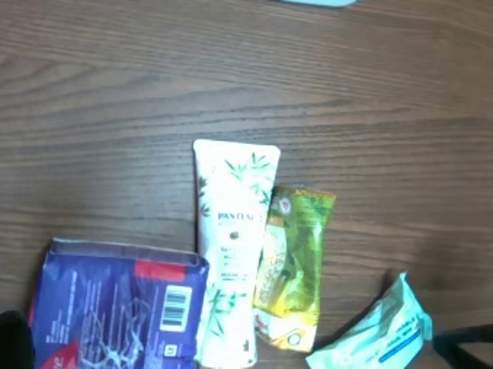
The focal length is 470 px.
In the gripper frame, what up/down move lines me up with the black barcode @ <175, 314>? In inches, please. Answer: Down 7 in
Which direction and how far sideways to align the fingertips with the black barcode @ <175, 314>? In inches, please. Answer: Left 3 in
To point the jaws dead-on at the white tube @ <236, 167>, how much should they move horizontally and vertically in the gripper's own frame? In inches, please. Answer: Left 1 in and down 4 in
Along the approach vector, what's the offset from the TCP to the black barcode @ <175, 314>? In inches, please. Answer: 8 in
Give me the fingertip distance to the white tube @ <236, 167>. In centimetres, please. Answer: 32 cm
